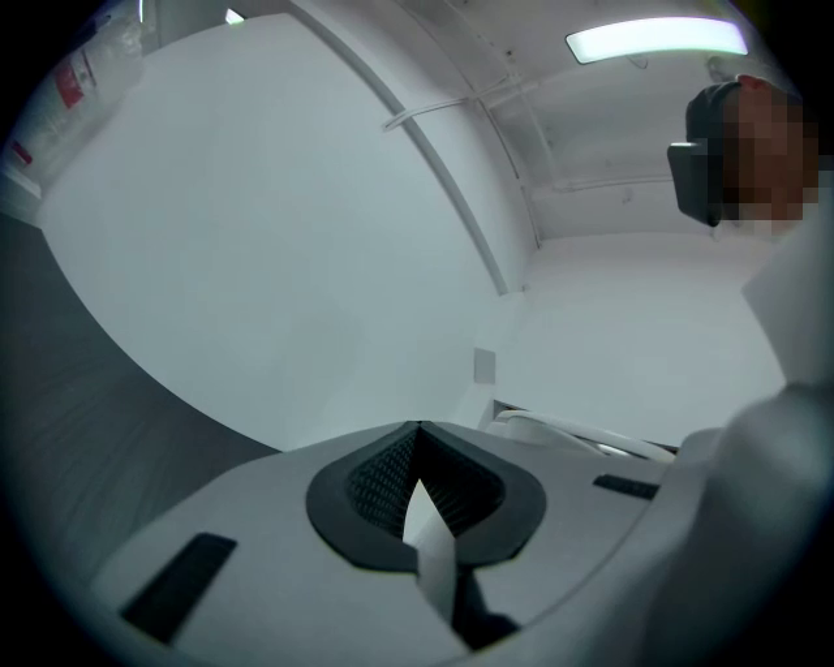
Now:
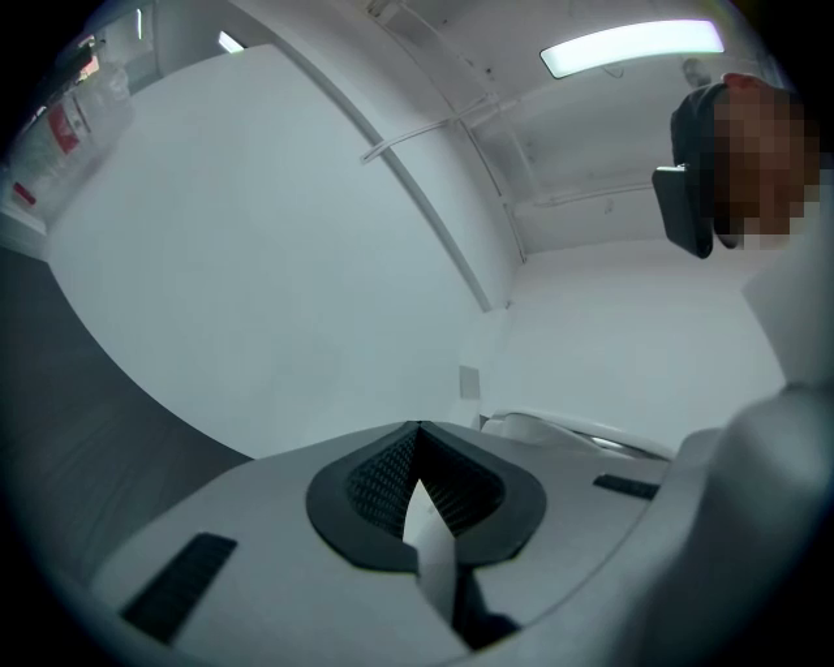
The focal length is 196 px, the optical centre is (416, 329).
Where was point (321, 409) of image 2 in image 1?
[333, 388]
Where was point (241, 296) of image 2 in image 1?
[250, 259]
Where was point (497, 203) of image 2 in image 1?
[514, 186]
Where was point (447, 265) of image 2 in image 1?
[466, 243]
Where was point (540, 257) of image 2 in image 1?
[555, 244]
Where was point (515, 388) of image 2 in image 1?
[530, 374]
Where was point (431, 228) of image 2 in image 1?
[451, 204]
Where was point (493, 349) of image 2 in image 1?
[509, 333]
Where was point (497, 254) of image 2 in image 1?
[514, 237]
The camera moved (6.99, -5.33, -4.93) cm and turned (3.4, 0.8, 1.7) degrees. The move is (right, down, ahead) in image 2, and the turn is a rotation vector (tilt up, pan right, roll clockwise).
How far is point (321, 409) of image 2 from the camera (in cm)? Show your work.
Same point in image 1: (333, 388)
Lens distortion: too large to triangulate
Estimated depth: about 67.5 cm
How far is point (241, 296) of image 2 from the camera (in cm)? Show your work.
Same point in image 1: (250, 259)
Lens distortion: too large to triangulate
Estimated depth: about 49.3 cm
